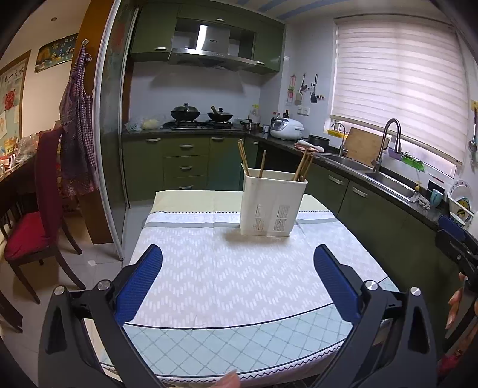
The patterned cloth at pixel [80, 178] should sit in the middle of the final image. Adding canvas is not allowed, only trimming: which side, left or right?
Right

In a list sorted by increasing x-coordinate, would an object exactly at the image centre come before or after the patterned cloth at pixel [80, 178]?
After

